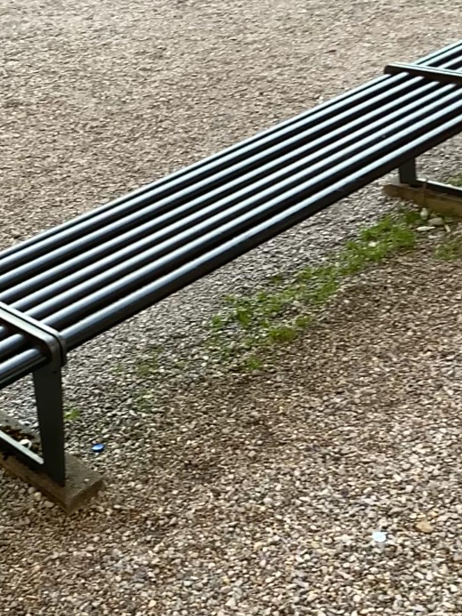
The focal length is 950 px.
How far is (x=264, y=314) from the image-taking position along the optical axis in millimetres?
3006

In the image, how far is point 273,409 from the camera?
2604 mm

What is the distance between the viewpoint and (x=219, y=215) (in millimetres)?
2568

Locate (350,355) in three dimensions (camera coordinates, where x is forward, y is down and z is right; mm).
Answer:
(2813, 138, 347)

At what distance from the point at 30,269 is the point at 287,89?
289 centimetres

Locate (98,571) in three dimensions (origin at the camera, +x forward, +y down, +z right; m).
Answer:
(2.11, 0.59, -0.30)

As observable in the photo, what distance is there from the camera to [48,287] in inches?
89.4

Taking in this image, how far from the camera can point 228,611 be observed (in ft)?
6.49

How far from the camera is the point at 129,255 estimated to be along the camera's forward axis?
7.85ft

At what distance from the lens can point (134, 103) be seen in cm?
488

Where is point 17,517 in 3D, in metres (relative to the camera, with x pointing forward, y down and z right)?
(2.29, 0.51, -0.52)

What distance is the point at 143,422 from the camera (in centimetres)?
258

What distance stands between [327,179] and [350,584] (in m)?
1.22

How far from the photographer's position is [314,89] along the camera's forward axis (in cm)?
495

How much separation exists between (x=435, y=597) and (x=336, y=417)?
0.66 m
